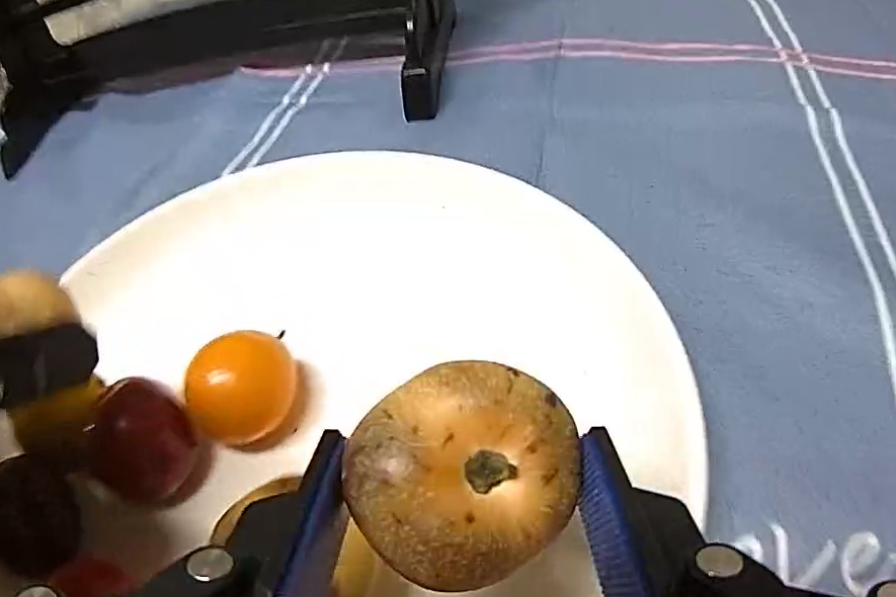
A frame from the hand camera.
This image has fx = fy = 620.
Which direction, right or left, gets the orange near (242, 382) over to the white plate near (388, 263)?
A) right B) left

A) right

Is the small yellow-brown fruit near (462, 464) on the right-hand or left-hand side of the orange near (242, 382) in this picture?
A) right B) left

A) right

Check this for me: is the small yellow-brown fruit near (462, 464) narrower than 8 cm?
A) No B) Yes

B) Yes

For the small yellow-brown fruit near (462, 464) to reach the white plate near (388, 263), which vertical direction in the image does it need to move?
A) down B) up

B) up

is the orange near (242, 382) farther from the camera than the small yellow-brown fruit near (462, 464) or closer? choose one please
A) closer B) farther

B) farther

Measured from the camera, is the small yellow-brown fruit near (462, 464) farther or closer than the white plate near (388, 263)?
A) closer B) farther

A) closer

